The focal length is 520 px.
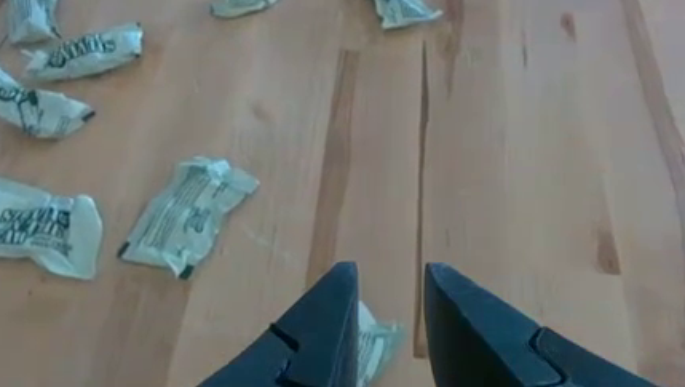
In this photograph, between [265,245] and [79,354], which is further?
[265,245]

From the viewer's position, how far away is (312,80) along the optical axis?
260 millimetres

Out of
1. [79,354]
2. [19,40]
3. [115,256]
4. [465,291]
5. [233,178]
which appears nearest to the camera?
[465,291]

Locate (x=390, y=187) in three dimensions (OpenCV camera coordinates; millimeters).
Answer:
(21, -2, 231)

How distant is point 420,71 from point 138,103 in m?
0.139

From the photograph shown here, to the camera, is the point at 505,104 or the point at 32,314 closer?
the point at 32,314

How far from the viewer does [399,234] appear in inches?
8.64

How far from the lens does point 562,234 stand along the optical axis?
0.225 m

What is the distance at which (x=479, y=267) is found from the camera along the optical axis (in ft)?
0.702

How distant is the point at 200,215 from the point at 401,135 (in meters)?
0.099

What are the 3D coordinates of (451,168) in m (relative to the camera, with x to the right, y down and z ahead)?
(0.050, -0.011, 0.239)

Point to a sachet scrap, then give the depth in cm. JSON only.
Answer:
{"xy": [376, 347], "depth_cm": 19.3}

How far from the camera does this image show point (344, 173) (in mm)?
233

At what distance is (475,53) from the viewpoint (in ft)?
0.913

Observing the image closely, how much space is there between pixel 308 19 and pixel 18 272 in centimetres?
18.2

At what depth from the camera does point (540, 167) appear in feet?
0.796

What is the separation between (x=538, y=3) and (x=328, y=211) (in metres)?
0.188

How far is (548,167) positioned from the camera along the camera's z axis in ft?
0.797
